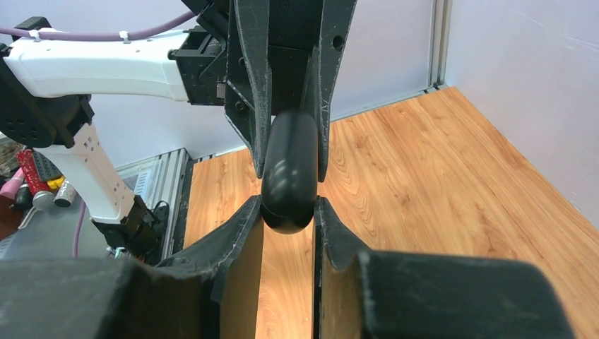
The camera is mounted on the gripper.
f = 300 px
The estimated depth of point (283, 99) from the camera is 22 cm.
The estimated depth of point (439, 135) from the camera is 67 cm.
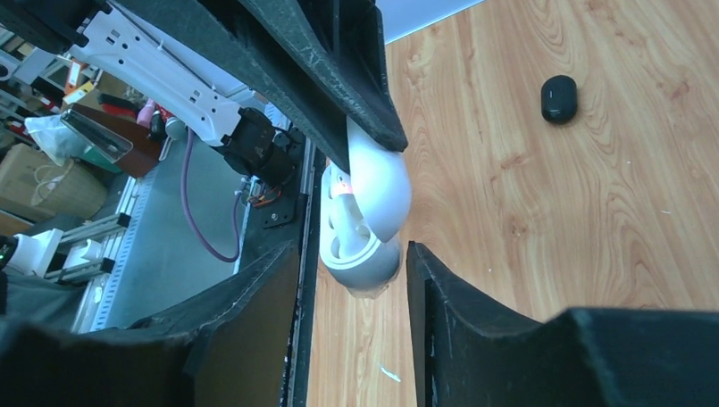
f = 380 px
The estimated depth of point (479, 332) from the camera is 6 cm.
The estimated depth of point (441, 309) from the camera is 8 cm.
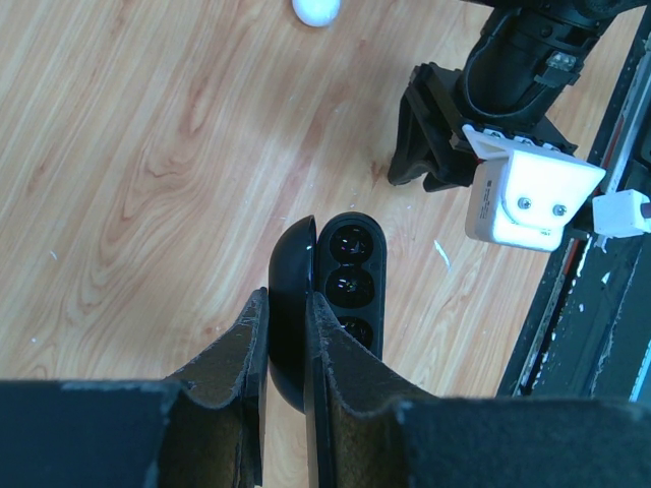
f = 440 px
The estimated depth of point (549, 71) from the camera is 24 cm.
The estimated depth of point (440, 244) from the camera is 41 cm.
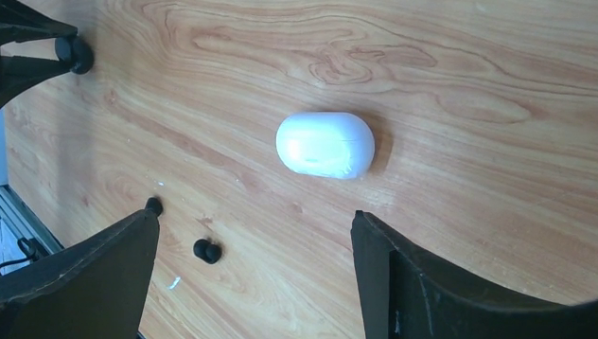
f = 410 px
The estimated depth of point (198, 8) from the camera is 33 cm.
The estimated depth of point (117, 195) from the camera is 47 cm.
